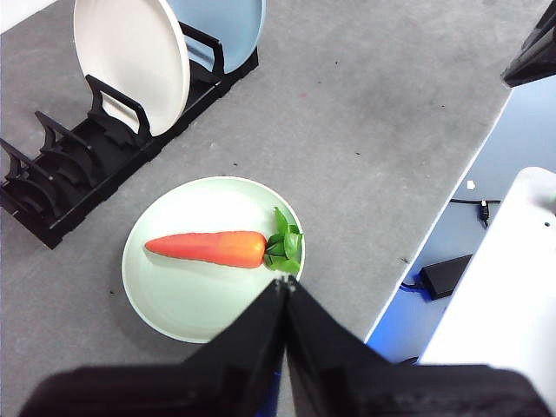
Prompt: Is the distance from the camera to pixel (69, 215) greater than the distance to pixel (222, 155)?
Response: no

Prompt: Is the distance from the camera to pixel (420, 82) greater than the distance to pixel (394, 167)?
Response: yes

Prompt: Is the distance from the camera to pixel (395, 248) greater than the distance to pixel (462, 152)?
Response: no

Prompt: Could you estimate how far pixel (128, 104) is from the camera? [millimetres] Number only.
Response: 495

